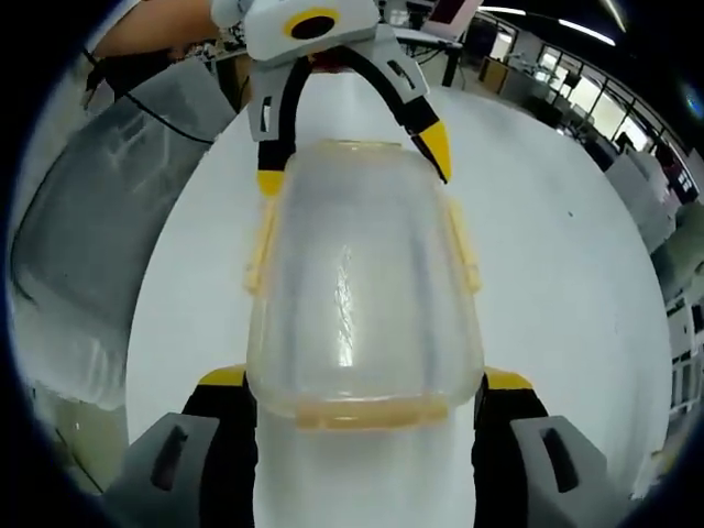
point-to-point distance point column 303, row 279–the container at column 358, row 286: 2.5 cm
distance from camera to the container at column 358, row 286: 10.6 cm
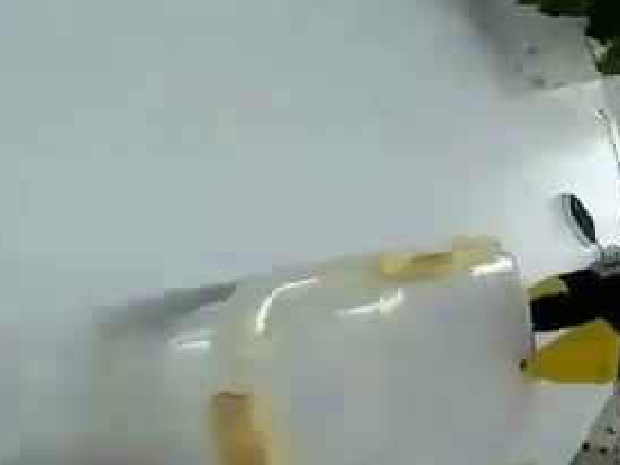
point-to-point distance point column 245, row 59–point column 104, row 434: 18.5 cm
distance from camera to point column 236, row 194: 21.0 cm
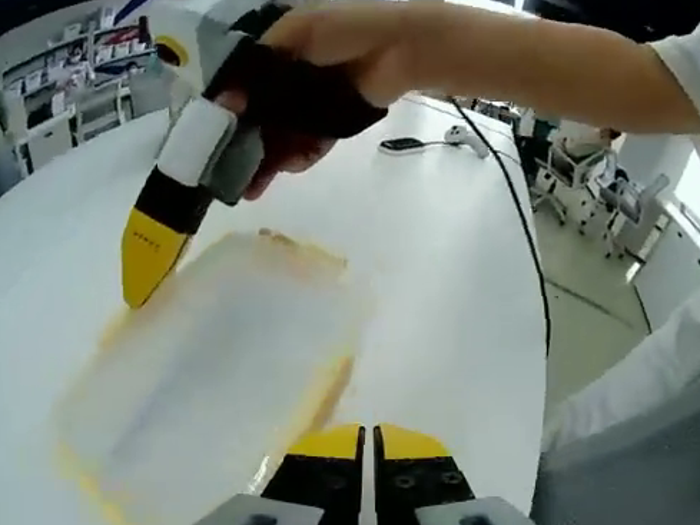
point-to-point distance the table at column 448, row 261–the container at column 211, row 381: 26.2 cm
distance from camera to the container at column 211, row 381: 18.5 cm
